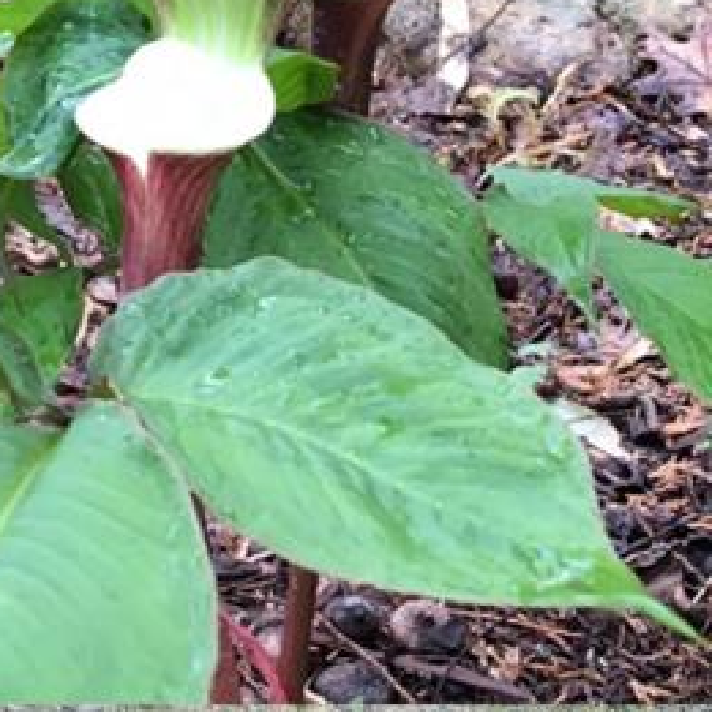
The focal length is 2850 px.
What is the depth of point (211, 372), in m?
0.688
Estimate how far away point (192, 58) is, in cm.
75.3
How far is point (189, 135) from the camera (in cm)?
74.2
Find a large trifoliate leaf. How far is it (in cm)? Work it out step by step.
Location: (361, 440)
Endpoints: (121, 309), (677, 620)
Size in the image = √((677 − 121)² + (620 − 309)²) = 637 px
Physical size ≈ 14.8 cm
Depth = focal length × physical size / size in the image = 2850 × 14.8 / 637 = 66.2 cm
